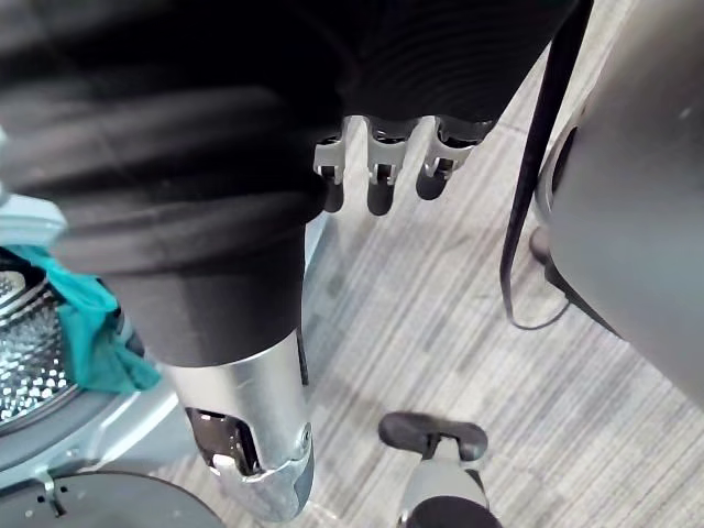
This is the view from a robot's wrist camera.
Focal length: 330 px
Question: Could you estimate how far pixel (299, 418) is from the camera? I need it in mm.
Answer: 87 mm

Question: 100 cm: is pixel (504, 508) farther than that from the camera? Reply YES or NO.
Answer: NO

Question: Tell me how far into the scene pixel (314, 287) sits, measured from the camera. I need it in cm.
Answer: 65.7 cm

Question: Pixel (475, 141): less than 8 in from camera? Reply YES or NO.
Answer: YES

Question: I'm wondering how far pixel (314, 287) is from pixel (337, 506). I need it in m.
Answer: 0.423 m

